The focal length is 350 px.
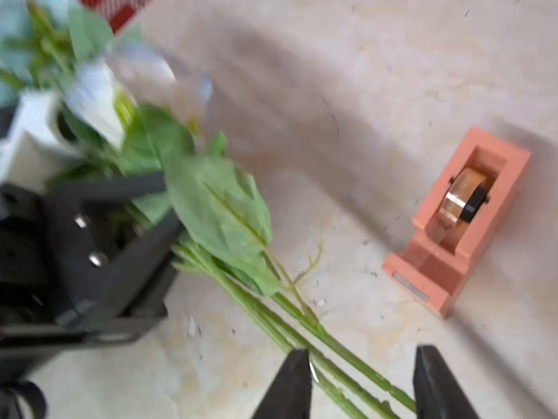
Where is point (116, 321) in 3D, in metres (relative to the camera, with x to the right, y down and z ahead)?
(-0.079, 0.052, 0.208)

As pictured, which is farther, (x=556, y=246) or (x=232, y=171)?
(x=556, y=246)

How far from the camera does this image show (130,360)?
0.36 m

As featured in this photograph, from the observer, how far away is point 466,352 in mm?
232

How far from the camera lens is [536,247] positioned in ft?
0.75

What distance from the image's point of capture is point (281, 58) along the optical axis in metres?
0.41

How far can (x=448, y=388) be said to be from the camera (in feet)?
0.25

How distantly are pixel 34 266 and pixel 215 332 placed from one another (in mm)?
166

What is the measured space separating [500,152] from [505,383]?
0.14m

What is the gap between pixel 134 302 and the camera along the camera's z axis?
212mm

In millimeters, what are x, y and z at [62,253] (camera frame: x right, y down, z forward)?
(-100, 18, 199)

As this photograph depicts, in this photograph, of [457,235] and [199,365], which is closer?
[457,235]

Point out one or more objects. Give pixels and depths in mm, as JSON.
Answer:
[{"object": "peach-orange dispenser", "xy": [461, 218], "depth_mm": 207}]

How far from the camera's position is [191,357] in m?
0.33

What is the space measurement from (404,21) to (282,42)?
0.15m

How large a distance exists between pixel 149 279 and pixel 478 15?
36.0 cm

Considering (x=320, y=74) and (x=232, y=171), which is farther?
(x=320, y=74)

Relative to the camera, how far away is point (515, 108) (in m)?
0.27
